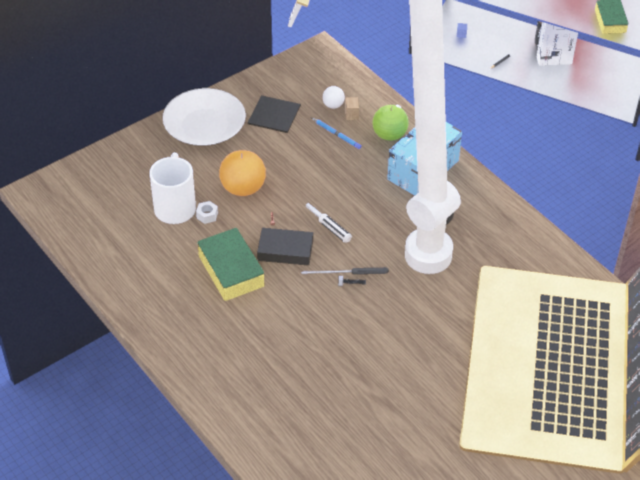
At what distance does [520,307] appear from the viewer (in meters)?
2.12

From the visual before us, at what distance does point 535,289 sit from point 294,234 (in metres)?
0.40

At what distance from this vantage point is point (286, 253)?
7.150ft

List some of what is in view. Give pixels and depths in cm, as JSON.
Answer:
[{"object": "sponge", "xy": [231, 264], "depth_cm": 214.5}, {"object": "box", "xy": [285, 246], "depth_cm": 218.9}]

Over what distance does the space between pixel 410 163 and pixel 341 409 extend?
474 millimetres

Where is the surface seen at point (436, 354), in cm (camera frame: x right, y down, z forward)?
(18.1, 17.8, 207.3)

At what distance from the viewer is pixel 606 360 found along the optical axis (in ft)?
6.73

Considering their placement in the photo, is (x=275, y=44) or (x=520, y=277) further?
(x=275, y=44)

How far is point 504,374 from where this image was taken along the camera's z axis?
203.4cm

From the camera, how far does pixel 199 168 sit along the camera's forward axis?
234.0cm

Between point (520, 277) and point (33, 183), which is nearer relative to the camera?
point (520, 277)

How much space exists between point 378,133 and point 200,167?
32.1 centimetres

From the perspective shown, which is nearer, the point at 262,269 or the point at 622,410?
the point at 622,410

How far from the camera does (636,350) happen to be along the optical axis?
2019 millimetres

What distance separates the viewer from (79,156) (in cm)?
235.8

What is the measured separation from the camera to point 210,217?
2.25 meters

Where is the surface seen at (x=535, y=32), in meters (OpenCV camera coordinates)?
(0.615, -0.592, 3.809)

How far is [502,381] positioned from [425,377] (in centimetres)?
11.7
